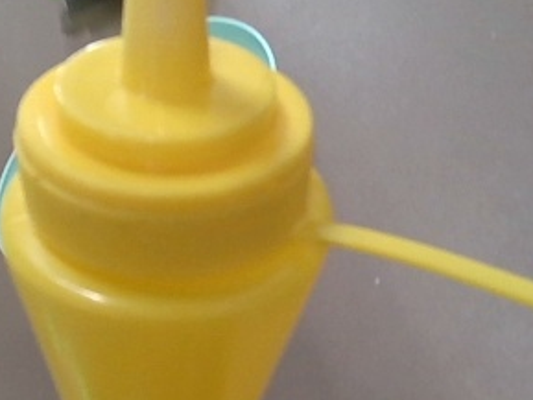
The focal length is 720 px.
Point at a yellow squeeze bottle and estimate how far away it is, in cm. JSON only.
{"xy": [166, 201], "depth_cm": 9.1}
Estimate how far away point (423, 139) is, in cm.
34.5
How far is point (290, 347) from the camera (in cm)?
31.6
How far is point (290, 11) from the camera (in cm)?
45.9
